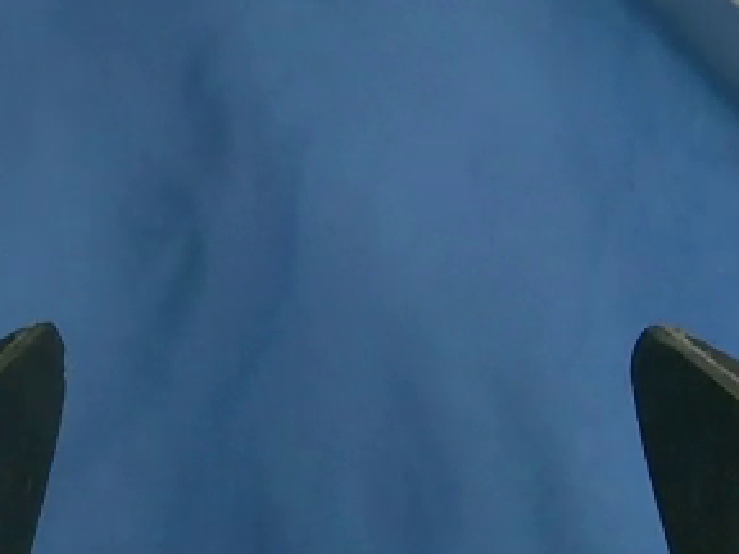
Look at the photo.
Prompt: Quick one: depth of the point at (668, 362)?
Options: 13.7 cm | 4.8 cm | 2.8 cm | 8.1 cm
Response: 13.7 cm

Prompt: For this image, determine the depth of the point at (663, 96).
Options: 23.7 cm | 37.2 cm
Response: 37.2 cm

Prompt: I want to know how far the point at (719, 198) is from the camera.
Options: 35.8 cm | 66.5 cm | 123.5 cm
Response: 35.8 cm

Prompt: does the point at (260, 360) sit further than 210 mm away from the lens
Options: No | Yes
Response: Yes

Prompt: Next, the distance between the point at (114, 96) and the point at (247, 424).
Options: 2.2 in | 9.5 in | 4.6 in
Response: 4.6 in

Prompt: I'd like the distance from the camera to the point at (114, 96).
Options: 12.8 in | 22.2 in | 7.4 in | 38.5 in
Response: 12.8 in

